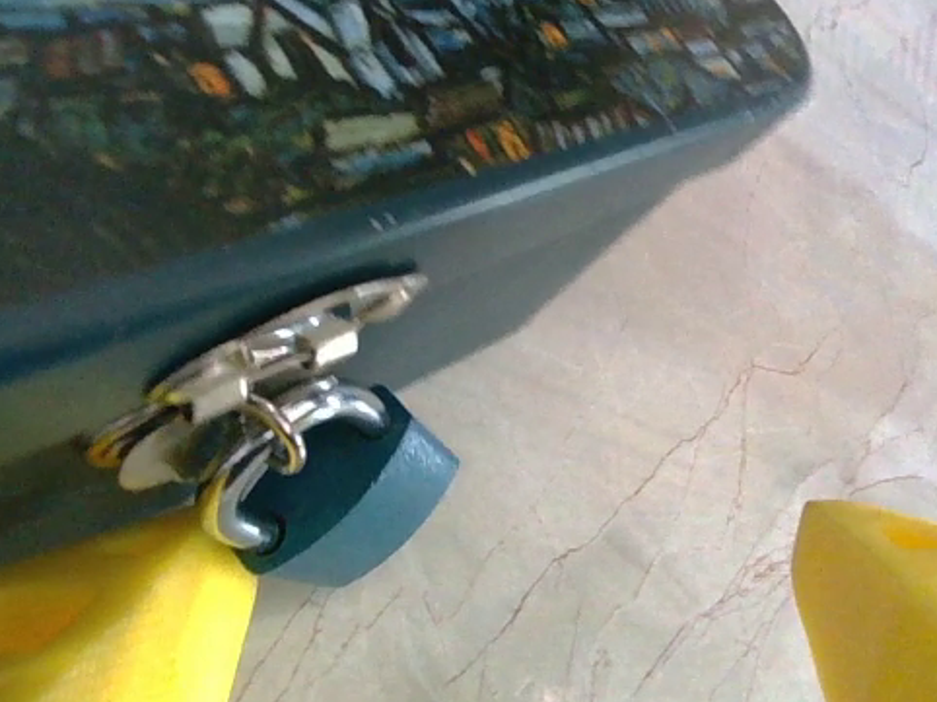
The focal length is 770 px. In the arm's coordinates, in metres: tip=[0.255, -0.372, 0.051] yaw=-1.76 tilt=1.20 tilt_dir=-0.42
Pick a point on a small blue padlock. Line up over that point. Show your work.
Small blue padlock: at (345, 487)
Spot straight below the gripper: (416, 607)
Error right in the image: about -0.023 m
Error up in the image: about 0.003 m
Image right, in the arm's axes = (cos(yaw), sin(yaw)) = (cos(-1.76), sin(-1.76)) = (-0.188, -0.982)
Image up, in the arm's axes = (-sin(yaw), cos(yaw)) = (0.982, -0.188)
Move = error right * image right + error up * image up = -0.023 * (-0.188, -0.982) + 0.003 * (0.982, -0.188) = (0.007, 0.022) m
Goal = tip + move = (0.255, -0.372) + (0.007, 0.022) = (0.262, -0.350) m
Distance to move = sqrt(0.007^2 + 0.022^2) = 0.023 m
Lined up before moving (within 0.02 m)? 0.023 >= 0.02, so no
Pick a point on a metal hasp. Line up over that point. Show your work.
Metal hasp: at (277, 349)
Spot straight below the gripper: (416, 607)
Error right in the image: about -0.037 m
Error up in the image: about 0.002 m
Image right, in the arm's axes = (cos(yaw), sin(yaw)) = (cos(-1.76), sin(-1.76)) = (-0.188, -0.982)
Image up, in the arm's axes = (-sin(yaw), cos(yaw)) = (0.982, -0.188)
Move = error right * image right + error up * image up = -0.037 * (-0.188, -0.982) + 0.002 * (0.982, -0.188) = (0.009, 0.036) m
Goal = tip + move = (0.255, -0.372) + (0.009, 0.036) = (0.264, -0.336) m
Distance to move = sqrt(0.009^2 + 0.036^2) = 0.037 m
Lined up before moving (within 0.02 m)? 0.037 >= 0.02, so no
